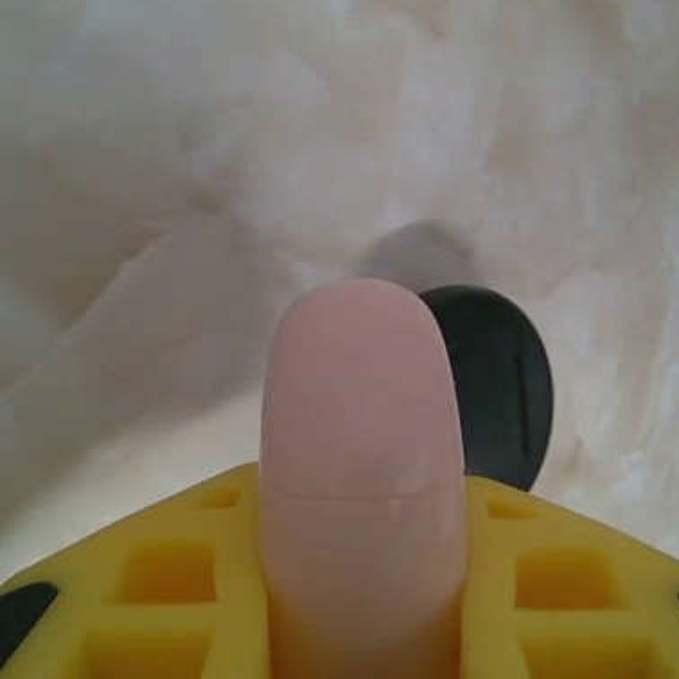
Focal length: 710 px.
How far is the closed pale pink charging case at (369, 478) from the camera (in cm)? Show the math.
Real size ≈ 1.9 cm
Edge pixels: (259, 481), (464, 477)
Apparent size = √((464 − 259)² + (481 − 477)²) = 205 px
Depth = focal length × real size / apparent size = 710 × 1.9 / 205 = 6.6 cm
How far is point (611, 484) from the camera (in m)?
0.20
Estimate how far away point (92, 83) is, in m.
0.10
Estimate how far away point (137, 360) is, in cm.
10.8
